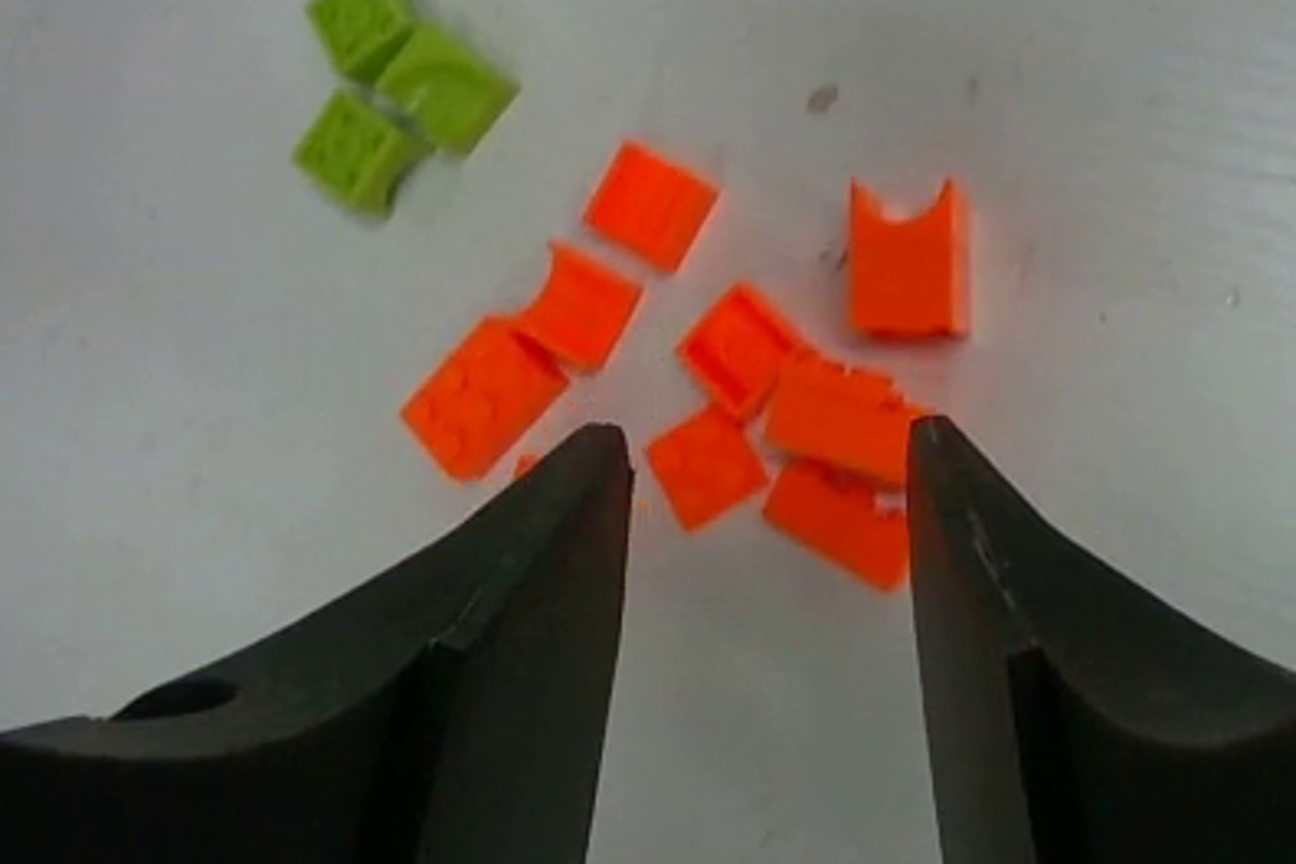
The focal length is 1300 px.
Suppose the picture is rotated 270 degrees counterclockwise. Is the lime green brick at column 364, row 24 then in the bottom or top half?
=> top
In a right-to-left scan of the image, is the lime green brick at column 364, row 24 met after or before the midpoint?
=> after
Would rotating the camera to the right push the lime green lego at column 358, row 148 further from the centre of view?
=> yes
